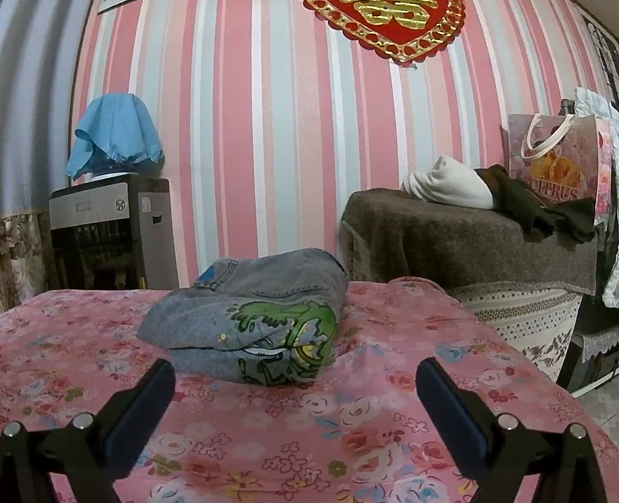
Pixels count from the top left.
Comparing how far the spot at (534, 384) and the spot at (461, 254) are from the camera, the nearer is the spot at (534, 384).
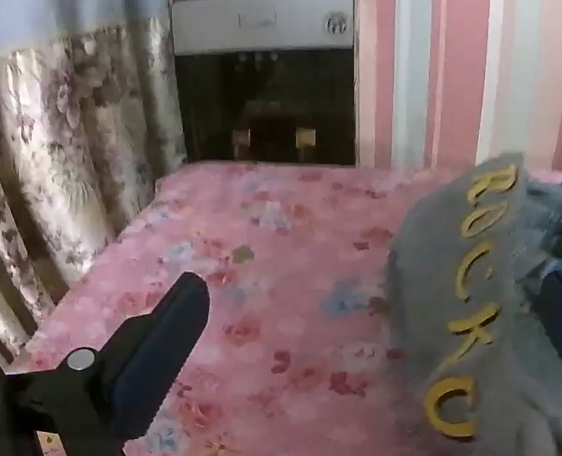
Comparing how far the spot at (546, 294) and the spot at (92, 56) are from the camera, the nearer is the spot at (546, 294).
